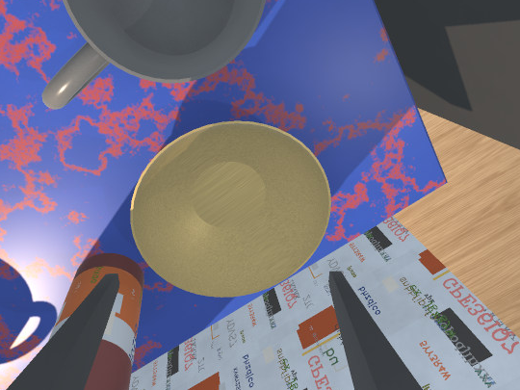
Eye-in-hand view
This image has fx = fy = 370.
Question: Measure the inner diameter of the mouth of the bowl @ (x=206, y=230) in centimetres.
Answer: 12

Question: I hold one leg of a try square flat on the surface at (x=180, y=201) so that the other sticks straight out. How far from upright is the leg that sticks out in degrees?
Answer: 31

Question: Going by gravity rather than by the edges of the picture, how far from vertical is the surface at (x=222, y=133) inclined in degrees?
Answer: 47

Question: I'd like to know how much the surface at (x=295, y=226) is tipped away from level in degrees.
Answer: 40

